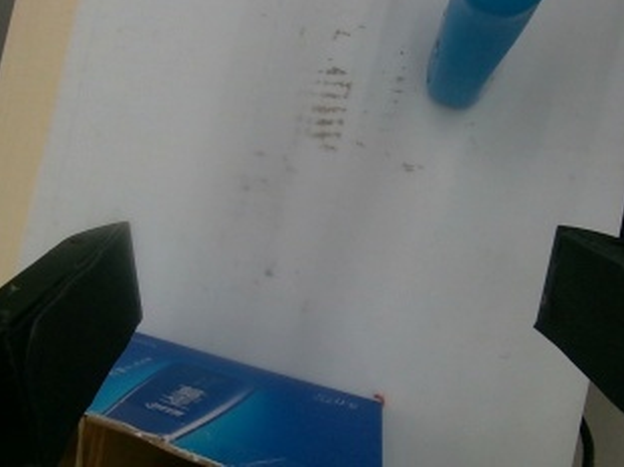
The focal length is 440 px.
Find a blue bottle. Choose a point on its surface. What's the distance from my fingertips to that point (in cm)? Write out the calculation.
Where the fingertips would meet: pixel (333, 250), depth ~ 11.2 cm
Blue bottle: pixel (478, 45), depth ~ 24.7 cm
Ahead = object depth - fingertip depth = 24.7 - 11.2 = 13.5 cm
Right of the fingertips ~ 9.5 cm
Down from the fingertips ~ -10.9 cm
Straight-line distance = sqrt(ahead**2 + right**2 + down**2) = sqrt(13.5**2 + 9.5**2 + (-10.9)**2) = 19.8 cm
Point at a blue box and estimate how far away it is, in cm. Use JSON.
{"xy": [234, 411], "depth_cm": 26.8}
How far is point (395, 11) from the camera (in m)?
0.364
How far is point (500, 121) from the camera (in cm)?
34.3
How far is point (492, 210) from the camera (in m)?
0.339
